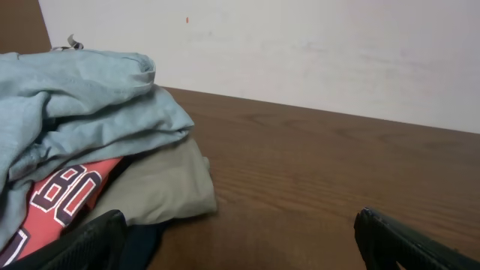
To line up with the garment near [67, 190], the gripper must shift left.
Relative to the jaws, the side-to-side position of the fabric near [160, 191] is 7.8 centimetres left.
Projected onto the approach axis, the distance from the fingertips to the garment near [67, 190] comes to 7.9 centimetres.
